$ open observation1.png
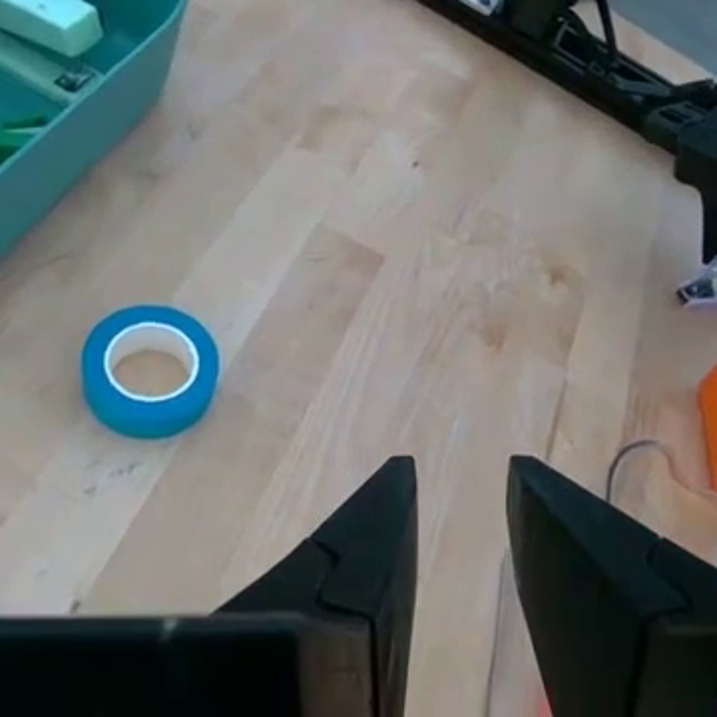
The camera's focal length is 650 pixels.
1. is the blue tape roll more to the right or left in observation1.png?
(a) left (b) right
(a)
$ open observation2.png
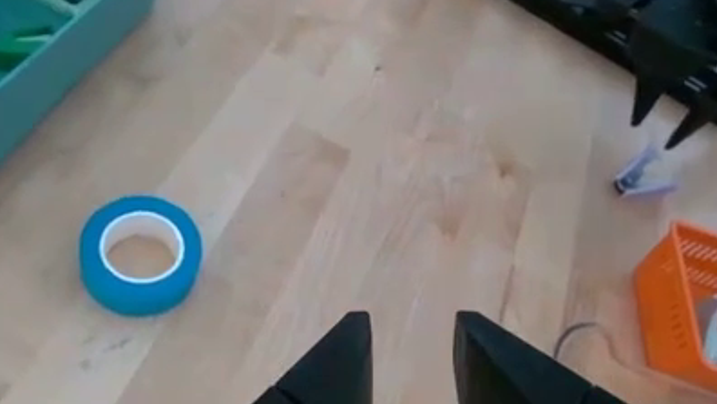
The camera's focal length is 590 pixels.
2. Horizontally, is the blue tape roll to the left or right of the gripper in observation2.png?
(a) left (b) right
(a)
